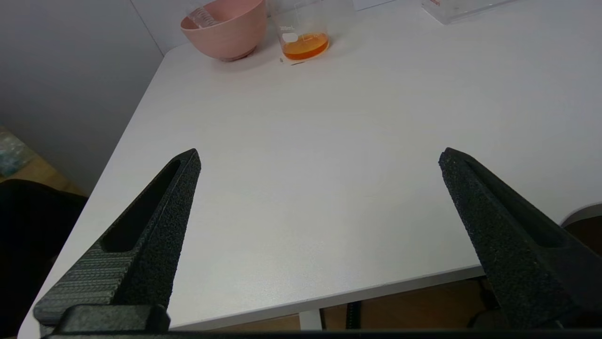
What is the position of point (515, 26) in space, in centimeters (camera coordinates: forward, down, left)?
(36.9, -17.3, -26.7)

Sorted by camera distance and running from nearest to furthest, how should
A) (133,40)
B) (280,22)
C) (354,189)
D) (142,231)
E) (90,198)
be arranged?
1. (142,231)
2. (354,189)
3. (90,198)
4. (280,22)
5. (133,40)

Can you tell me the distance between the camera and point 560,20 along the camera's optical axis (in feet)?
1.17

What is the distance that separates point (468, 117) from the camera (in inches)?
11.46

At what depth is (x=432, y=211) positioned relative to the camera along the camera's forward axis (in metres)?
0.23

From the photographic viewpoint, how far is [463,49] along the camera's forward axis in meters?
0.36

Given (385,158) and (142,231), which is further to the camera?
(385,158)

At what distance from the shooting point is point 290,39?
44.2 centimetres

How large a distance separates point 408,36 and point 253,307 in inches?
15.45

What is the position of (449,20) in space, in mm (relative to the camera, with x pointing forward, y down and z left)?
(416, -203, -209)

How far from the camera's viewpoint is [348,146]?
30.6 cm

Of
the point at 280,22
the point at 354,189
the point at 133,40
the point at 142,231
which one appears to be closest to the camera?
the point at 142,231

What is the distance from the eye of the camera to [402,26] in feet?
1.44

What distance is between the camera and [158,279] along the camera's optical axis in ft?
0.27

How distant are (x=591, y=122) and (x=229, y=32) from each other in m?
0.44

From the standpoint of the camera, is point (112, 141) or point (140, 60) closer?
point (140, 60)

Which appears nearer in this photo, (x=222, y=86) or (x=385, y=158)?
(x=385, y=158)

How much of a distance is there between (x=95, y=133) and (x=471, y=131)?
2.753 feet

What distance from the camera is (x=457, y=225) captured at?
0.723 feet

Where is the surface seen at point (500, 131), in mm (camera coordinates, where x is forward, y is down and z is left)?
(270, -32, -182)

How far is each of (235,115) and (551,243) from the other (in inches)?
14.39

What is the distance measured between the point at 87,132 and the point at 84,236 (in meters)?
0.56

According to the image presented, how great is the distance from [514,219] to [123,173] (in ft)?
1.33
